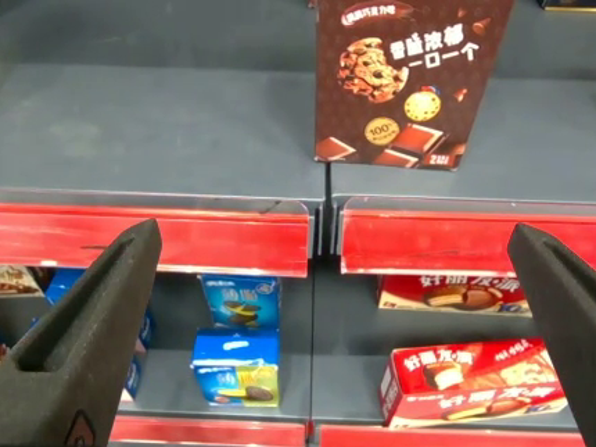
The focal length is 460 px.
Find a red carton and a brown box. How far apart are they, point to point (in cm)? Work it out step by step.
Red carton: pixel (460, 382), depth ≈ 49.9 cm
Brown box: pixel (405, 50), depth ≈ 24.1 cm
Offset in the image plane ≈ 27.9 cm
Depth offset = 49.9 - 24.1 = 25.8 cm
Total distance = √(offset in the image plane² + depth offset²) = √(27.9² + 25.8²) = 38.0 cm
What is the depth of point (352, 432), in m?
0.576
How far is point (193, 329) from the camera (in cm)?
62.6
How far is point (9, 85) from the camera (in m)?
0.338
